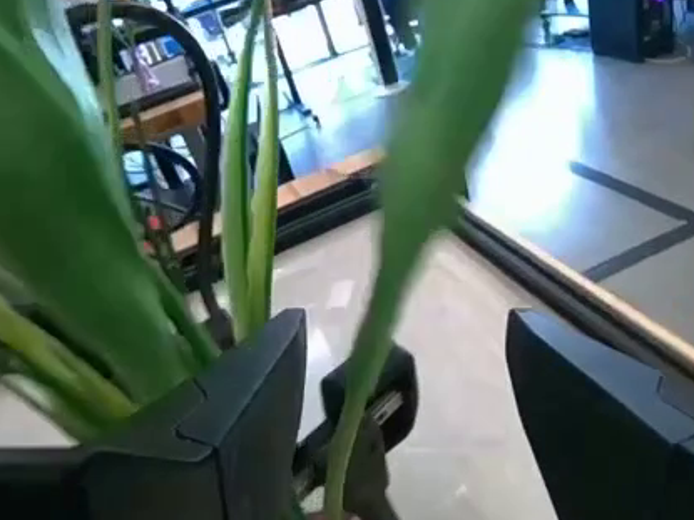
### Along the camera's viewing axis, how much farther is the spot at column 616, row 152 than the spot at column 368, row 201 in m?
Approx. 1.604 metres.

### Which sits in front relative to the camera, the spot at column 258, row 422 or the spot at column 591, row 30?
The spot at column 258, row 422.

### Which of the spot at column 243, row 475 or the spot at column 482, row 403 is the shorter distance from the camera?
The spot at column 243, row 475.

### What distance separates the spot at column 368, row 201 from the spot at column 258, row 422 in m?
Approx. 0.538 metres.

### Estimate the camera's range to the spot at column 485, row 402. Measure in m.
Approx. 0.342 metres.

